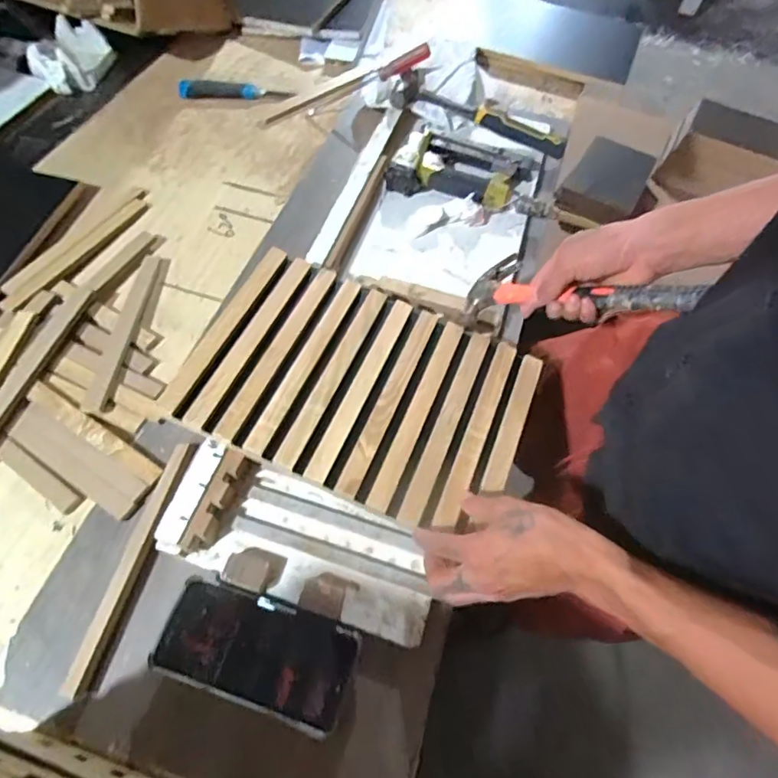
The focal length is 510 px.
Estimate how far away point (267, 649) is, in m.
0.418
